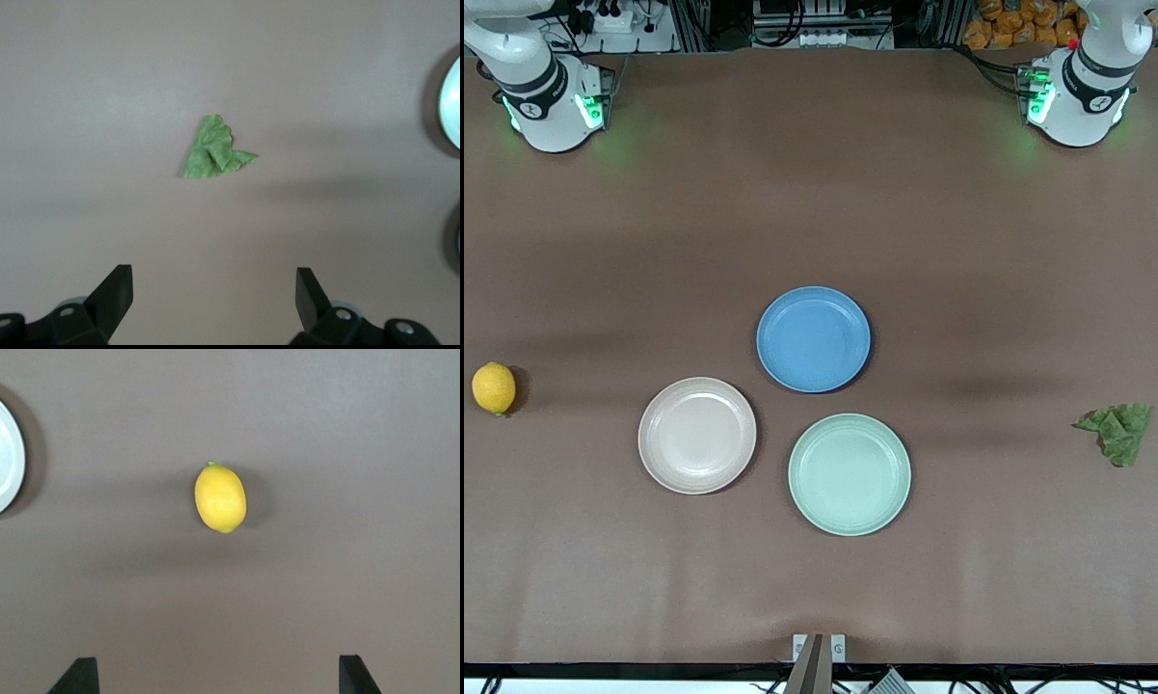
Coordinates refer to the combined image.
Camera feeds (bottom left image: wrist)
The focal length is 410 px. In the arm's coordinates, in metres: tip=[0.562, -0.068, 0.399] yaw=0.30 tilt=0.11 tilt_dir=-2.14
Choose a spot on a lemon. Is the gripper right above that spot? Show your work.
Lemon: at (219, 497)
Where the gripper would land: (261, 500)
Offset right in the image ≈ -0.049 m
Offset up in the image ≈ 0.014 m
Image right, in the arm's axes = (cos(yaw), sin(yaw)) = (cos(0.30), sin(0.30)) = (0.955, 0.296)
Image up, in the arm's axes = (-sin(yaw), cos(yaw)) = (-0.296, 0.955)
Move = offset right × image right + offset up × image up = -0.049 × (0.955, 0.296) + 0.014 × (-0.296, 0.955) = (-0.051, -0.001) m
Target = tip + move = (0.562, -0.068) + (-0.051, -0.001) = (0.511, -0.069) m
Length of the move = √((-0.051)² + (-0.001)²) = 0.051 m
Lined up (within 0.02 m)? 0.051 ≥ 0.02, so no
